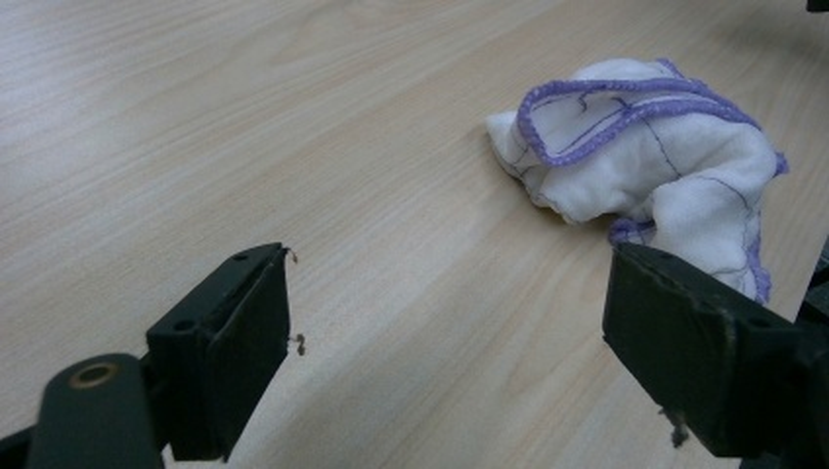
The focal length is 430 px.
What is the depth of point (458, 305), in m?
0.15
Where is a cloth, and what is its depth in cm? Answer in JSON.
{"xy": [622, 141], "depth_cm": 15.5}
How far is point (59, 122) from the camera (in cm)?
16.4
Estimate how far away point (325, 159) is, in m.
0.17
